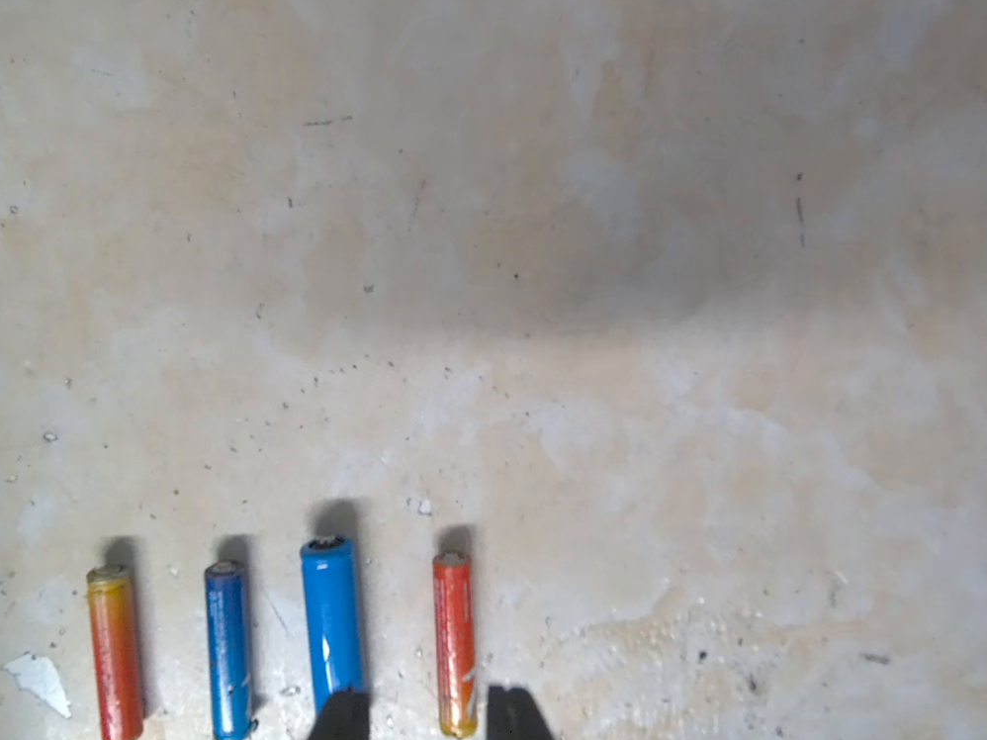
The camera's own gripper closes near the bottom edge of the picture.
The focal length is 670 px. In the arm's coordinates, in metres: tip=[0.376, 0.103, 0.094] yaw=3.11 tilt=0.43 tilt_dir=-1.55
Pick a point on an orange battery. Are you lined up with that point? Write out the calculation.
Orange battery: at (457, 643)
Spot straight below the gripper: (406, 544)
Error right in the picture ~ 0.013 m
Error up in the picture ~ -0.022 m
Picture right, in the arm's axes = (cos(yaw), sin(yaw)) = (cos(3.11), sin(3.11)) = (-1.000, 0.032)
Picture up, in the arm's axes = (-sin(yaw), cos(yaw)) = (-0.032, -1.000)
Move = error right * picture right + error up * picture up = 0.013 * (-1.000, 0.032) + (-0.022) * (-0.032, -1.000) = (-0.012, 0.022) m
Goal = tip + move = (0.376, 0.103) + (-0.012, 0.022) = (0.364, 0.125) m
Length of the move = sqrt((-0.012)**2 + 0.022**2) = 0.025 m
Lined up (within 0.02 m)? 0.025 >= 0.02, so no
